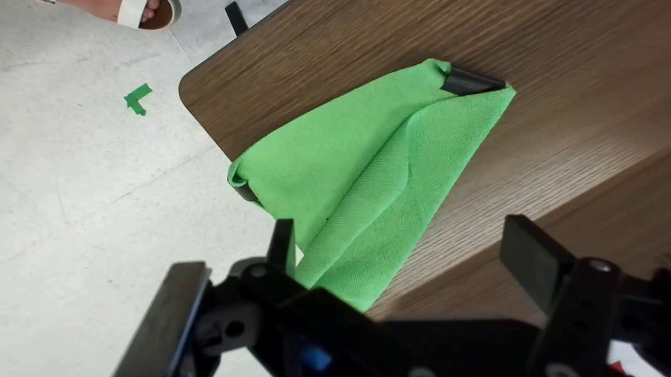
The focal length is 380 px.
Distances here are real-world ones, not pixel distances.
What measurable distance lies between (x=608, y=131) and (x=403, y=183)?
19.0 cm

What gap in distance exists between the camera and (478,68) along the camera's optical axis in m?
0.31

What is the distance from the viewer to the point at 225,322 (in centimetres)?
10.1

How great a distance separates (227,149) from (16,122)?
3.220ft

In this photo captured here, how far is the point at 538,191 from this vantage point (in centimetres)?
36.2

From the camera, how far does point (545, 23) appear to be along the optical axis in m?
0.30

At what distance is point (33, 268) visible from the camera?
1160 mm

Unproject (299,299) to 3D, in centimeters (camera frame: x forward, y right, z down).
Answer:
(9.5, -0.9, 2.7)

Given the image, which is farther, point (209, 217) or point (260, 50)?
point (209, 217)

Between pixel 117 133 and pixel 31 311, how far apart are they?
70.3cm

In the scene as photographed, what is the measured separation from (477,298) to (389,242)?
143 millimetres

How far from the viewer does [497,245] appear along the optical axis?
1.261 ft

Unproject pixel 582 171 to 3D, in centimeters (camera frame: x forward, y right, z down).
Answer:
(35.6, 22.6, -1.7)

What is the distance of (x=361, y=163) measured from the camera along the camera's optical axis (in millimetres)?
328

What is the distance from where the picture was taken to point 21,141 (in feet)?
3.26

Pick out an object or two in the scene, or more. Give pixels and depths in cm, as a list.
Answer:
- cloth (335,163): 32.5 cm

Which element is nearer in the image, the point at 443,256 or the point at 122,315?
the point at 443,256

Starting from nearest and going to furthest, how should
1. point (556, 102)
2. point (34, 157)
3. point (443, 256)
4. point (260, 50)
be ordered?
point (260, 50)
point (556, 102)
point (443, 256)
point (34, 157)
